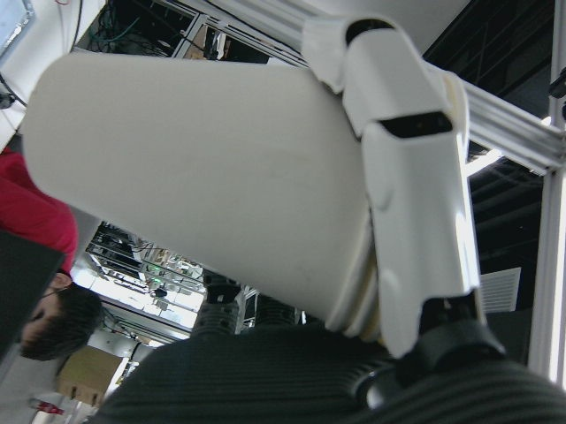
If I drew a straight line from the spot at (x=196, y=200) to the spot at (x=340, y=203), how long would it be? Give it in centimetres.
roughly 4.5 cm

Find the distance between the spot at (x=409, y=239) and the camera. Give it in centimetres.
I'd estimate 9.1 cm.

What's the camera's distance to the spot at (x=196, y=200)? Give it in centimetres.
Looks like 12.7 cm.

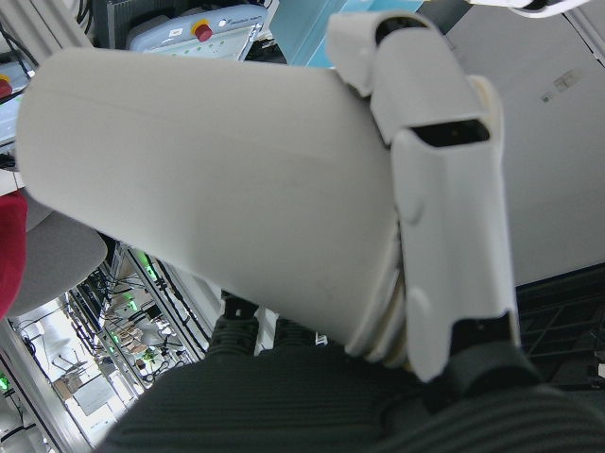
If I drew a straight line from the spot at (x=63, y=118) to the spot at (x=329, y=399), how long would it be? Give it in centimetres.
roughly 12.3 cm

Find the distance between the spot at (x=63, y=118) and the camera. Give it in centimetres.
I'd estimate 14.5 cm.

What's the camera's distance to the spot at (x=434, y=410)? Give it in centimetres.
Looks like 8.8 cm.

